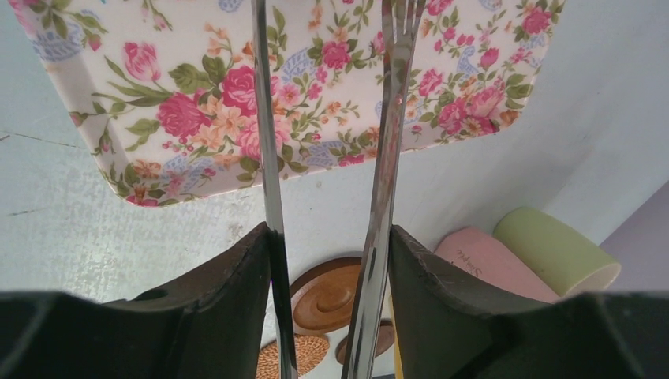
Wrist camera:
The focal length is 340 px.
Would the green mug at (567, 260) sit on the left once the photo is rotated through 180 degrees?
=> Yes
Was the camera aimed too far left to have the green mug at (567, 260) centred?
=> Yes
